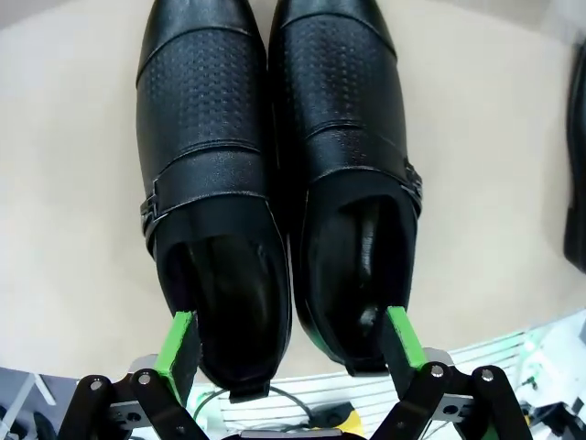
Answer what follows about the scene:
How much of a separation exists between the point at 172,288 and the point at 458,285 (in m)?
0.255

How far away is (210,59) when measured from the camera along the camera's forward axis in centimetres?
15.3

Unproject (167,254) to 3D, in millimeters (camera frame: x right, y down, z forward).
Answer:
(-56, 13, 142)

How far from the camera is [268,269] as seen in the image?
149mm

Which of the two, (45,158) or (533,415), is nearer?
(45,158)

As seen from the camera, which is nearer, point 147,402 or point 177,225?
point 147,402

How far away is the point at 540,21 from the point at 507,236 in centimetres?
22.5

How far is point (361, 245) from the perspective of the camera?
160mm

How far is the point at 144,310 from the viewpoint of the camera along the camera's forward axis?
0.818 feet

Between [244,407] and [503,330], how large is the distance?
1.279ft

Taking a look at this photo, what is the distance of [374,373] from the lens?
17.4 cm

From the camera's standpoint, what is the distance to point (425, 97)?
0.228 metres

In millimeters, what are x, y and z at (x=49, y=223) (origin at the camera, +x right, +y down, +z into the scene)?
(-194, -1, 215)

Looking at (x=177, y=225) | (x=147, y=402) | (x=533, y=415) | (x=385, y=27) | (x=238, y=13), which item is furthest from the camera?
(x=533, y=415)

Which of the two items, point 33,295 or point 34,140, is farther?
point 33,295

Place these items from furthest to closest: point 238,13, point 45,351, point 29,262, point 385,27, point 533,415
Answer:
point 533,415 > point 45,351 > point 29,262 > point 385,27 > point 238,13

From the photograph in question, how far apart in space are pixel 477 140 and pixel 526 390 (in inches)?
24.50

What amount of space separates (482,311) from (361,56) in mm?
280

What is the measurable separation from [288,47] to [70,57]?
0.163 metres

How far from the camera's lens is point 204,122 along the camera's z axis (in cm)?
14.7

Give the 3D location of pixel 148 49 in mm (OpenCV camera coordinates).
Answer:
(-84, -103, 163)

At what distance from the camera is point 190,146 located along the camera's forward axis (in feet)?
0.478

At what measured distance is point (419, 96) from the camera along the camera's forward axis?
0.747ft
